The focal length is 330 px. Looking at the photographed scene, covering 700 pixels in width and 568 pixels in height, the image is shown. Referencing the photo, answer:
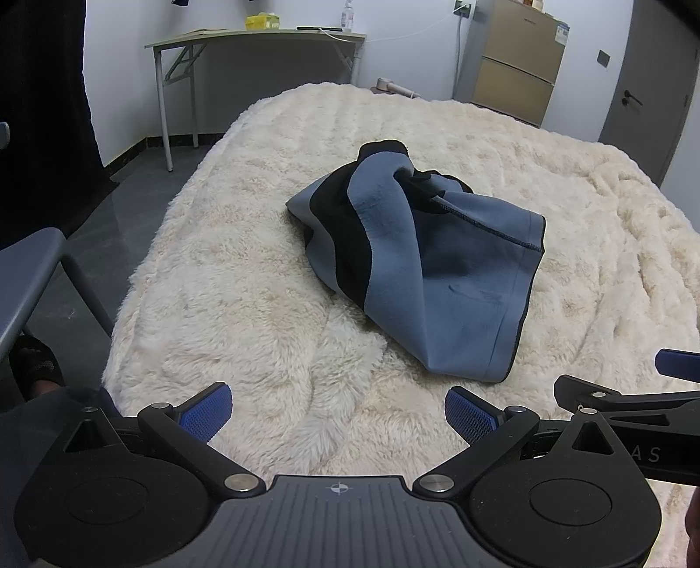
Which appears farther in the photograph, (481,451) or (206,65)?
(206,65)

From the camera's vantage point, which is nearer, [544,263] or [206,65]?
[544,263]

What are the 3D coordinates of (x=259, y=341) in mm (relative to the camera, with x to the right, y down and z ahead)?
(-59, 21, 246)

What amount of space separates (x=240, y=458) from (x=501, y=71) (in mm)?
1522

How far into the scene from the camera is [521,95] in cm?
101.3

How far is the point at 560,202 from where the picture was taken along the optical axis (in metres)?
0.485

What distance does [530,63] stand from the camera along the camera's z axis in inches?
34.91

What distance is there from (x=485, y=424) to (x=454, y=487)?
0.051 m

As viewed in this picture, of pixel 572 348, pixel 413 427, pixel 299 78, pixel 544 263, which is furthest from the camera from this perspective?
pixel 299 78

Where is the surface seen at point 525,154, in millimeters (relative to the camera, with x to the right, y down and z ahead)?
(421, -358, 589)

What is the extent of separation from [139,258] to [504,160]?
1.150 m

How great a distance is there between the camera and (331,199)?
11.57 inches

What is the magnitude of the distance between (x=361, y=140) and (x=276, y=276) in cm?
36.9

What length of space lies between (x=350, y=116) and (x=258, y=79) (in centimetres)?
118.0

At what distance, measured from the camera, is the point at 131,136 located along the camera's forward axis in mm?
1452

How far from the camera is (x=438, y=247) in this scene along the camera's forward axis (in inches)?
12.14

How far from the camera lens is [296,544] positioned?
0.150ft

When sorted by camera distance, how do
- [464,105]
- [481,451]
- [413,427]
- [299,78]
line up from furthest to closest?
[299,78]
[464,105]
[413,427]
[481,451]

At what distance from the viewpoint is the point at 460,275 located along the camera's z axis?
0.318 meters

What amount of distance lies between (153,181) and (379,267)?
1609 millimetres

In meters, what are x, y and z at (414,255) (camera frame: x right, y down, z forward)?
(0.063, -0.048, 0.265)

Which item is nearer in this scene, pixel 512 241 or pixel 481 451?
pixel 481 451

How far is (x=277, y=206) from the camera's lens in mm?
368
